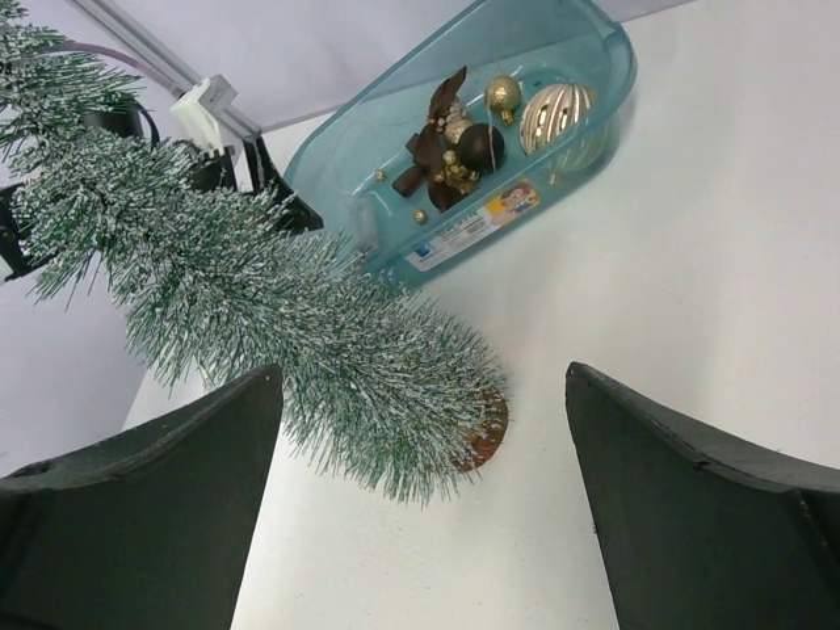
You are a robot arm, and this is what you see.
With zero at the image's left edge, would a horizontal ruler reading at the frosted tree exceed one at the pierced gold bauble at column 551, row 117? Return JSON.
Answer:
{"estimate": "no"}
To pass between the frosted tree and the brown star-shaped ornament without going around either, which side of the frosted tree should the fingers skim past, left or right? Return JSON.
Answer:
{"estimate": "right"}
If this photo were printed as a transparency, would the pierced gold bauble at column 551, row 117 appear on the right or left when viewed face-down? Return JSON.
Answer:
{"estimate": "left"}
